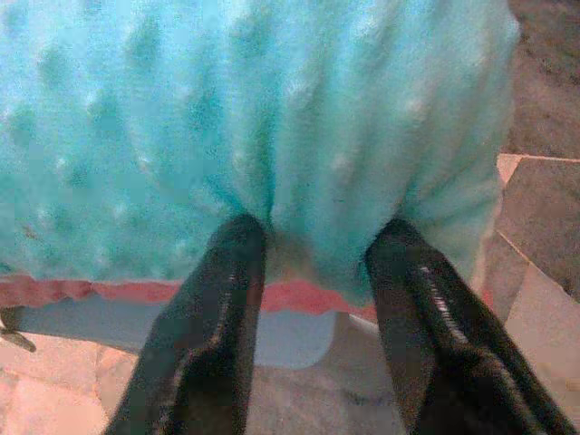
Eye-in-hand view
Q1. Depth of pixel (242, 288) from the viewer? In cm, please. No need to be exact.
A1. Pixel (242, 288) sits about 7cm away.

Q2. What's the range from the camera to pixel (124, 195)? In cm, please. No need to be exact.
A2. Close to 10cm.

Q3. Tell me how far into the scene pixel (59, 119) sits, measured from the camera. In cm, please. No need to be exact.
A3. 9cm or so.

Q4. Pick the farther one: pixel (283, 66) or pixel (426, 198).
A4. Pixel (426, 198), by depth.

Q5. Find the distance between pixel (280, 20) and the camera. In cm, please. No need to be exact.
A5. Maybe 7cm.

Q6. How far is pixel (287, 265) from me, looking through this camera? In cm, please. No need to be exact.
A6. 10cm or so.

